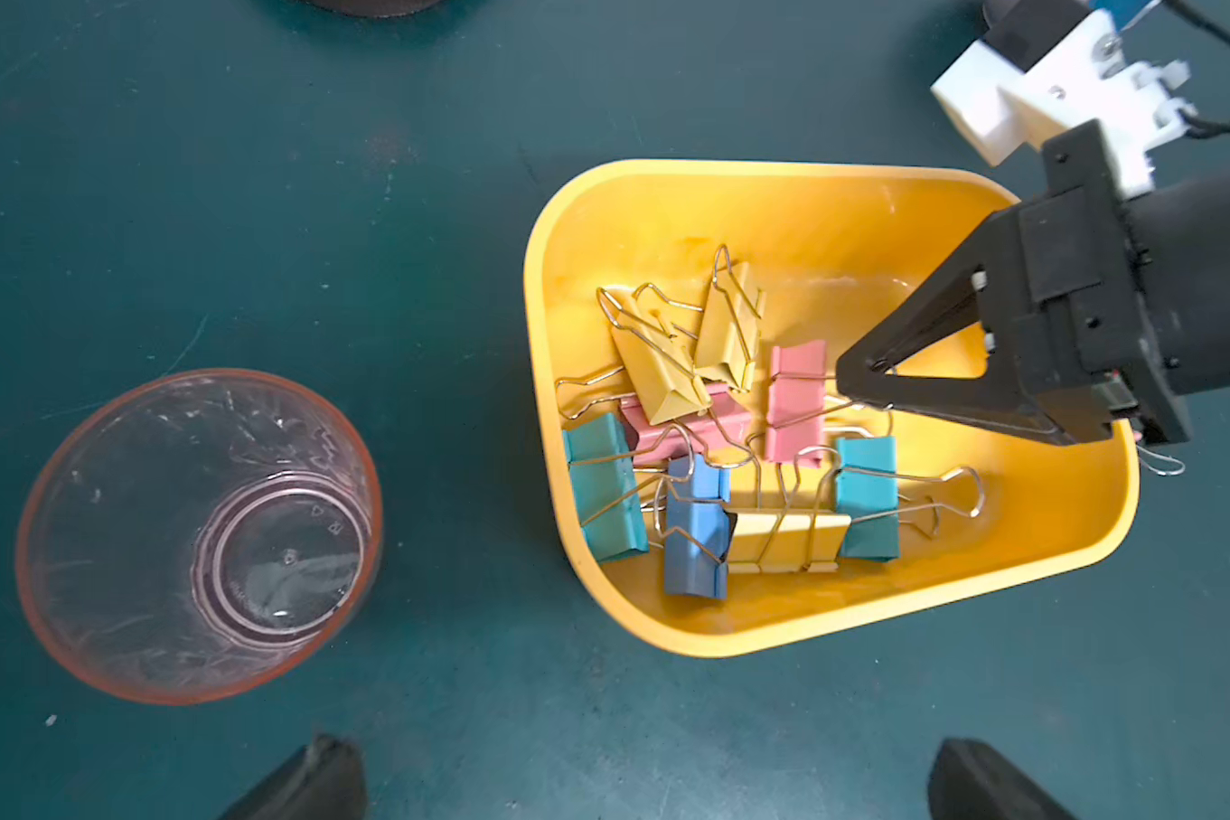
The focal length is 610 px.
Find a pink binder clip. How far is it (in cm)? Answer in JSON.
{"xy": [720, 427], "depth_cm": 25.0}
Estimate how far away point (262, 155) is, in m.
0.251
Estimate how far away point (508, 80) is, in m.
0.296
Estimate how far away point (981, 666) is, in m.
0.278
